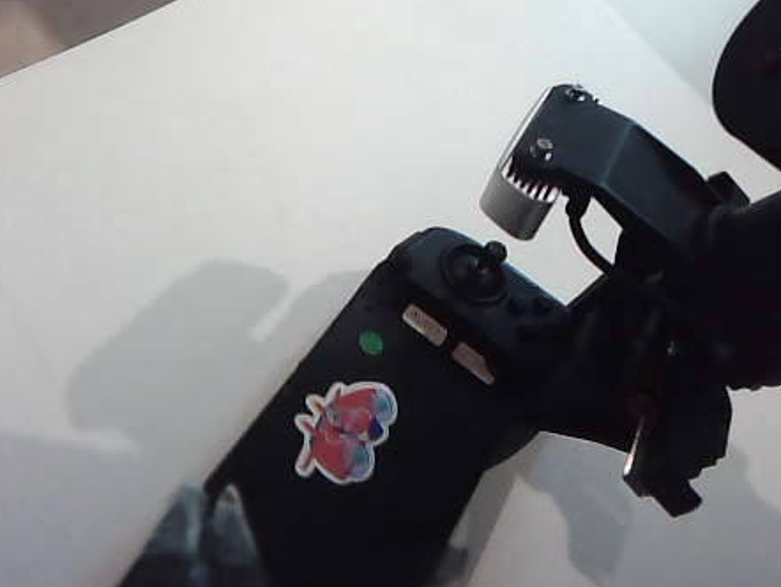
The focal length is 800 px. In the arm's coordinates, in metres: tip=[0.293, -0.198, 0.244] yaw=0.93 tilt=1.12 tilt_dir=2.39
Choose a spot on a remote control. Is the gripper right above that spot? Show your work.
Remote control: pixel (357, 485)
Spot straight below the gripper: below the image
Offset right in the image ≈ 0.086 m
Offset up in the image ≈ 0.063 m
Image right, in the arm's axes = (cos(yaw), sin(yaw)) = (cos(0.93), sin(0.93)) = (0.598, 0.802)
Image up, in the arm's axes = (-sin(yaw), cos(yaw)) = (-0.802, 0.598)
Move = offset right × image right + offset up × image up = 0.086 × (0.598, 0.802) + 0.063 × (-0.802, 0.598) = (0.001, 0.107) m
Goal = tip + move = (0.293, -0.198) + (0.001, 0.107) = (0.294, -0.091) m
Length of the move = √(0.001² + 0.107²) = 0.107 m
Lined up (within 0.02 m)? 0.107 ≥ 0.02, so no
